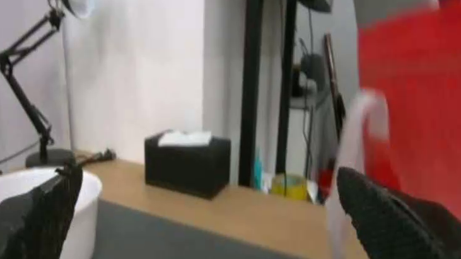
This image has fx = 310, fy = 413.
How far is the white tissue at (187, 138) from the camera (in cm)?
80.2
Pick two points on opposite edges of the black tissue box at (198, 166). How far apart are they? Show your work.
True span: about 22.7 cm
Edges: (145, 162), (230, 169)
Span in the image = sqrt((230 - 145)^2 + (169 - 162)^2) = 85 px
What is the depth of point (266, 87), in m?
1.290
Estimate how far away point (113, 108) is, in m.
1.024
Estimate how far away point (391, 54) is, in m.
0.189
